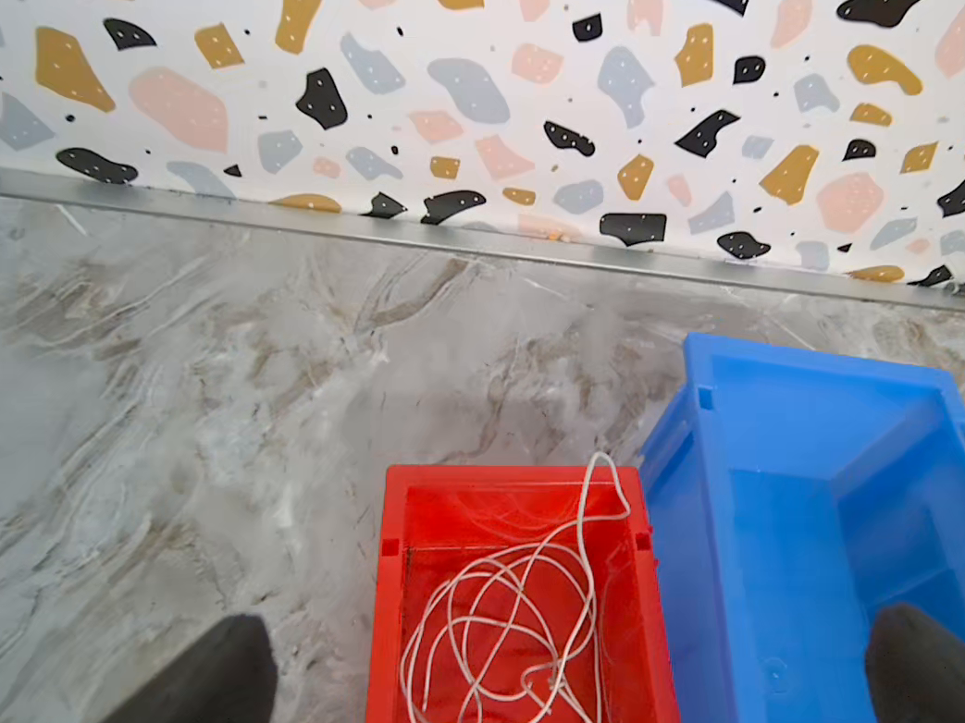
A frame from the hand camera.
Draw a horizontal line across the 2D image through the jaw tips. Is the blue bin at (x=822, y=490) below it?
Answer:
no
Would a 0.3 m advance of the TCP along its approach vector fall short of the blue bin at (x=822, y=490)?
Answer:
no
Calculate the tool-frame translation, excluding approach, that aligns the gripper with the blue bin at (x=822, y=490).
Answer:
0.163 m to the right and 0.202 m down
